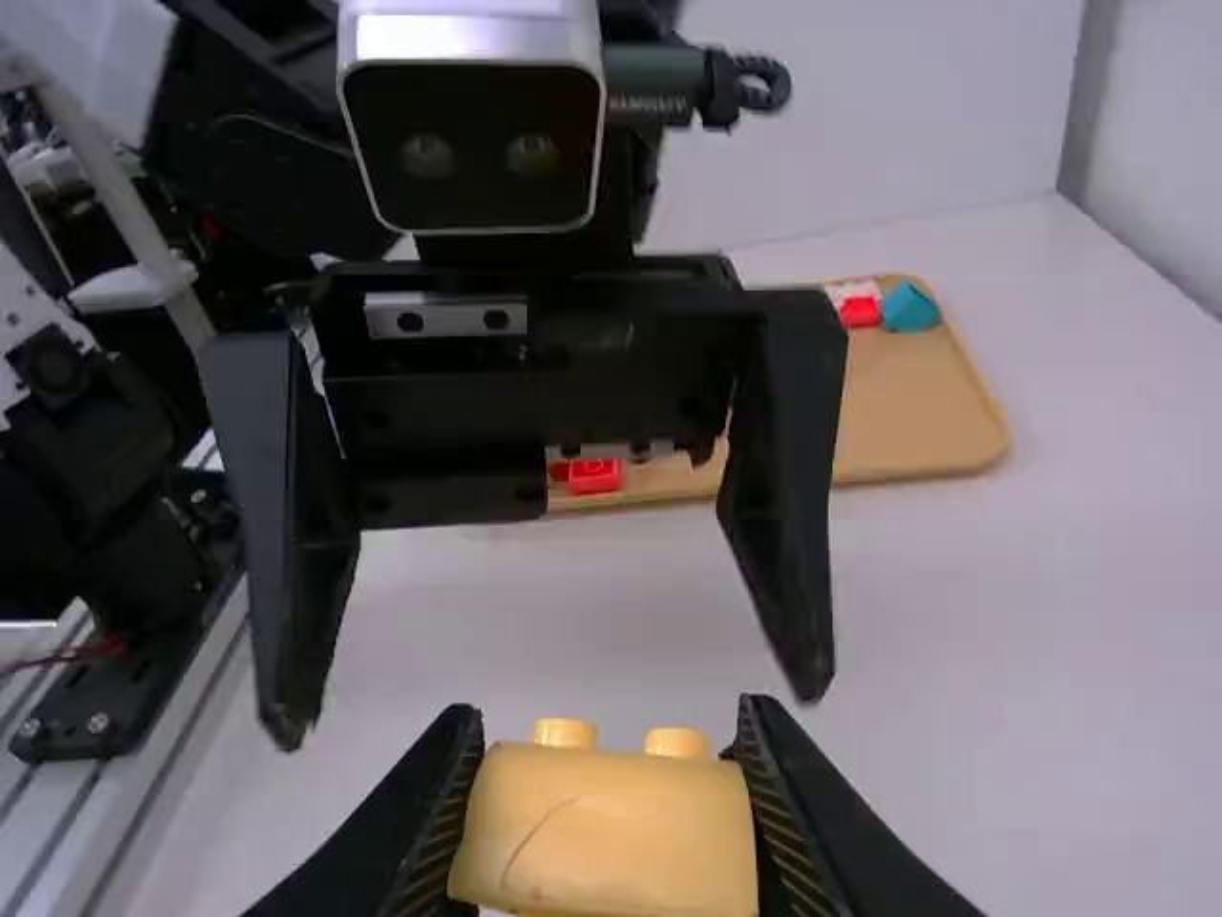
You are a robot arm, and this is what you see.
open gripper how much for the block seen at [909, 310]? 4.0 cm
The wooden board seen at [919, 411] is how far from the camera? 51.7 cm
